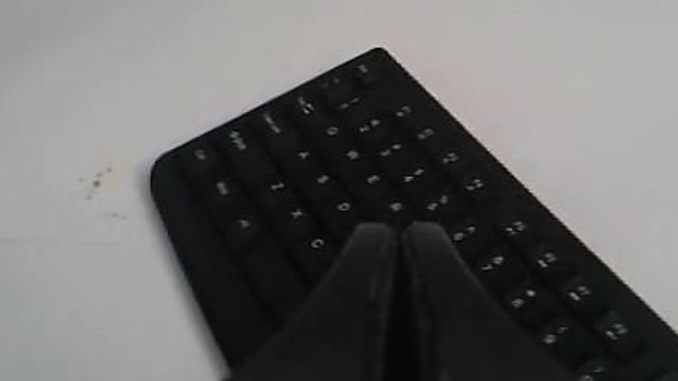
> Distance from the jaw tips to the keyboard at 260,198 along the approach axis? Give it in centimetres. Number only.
20.7
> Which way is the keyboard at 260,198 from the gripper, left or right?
left
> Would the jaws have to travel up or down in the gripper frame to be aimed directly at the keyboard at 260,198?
down
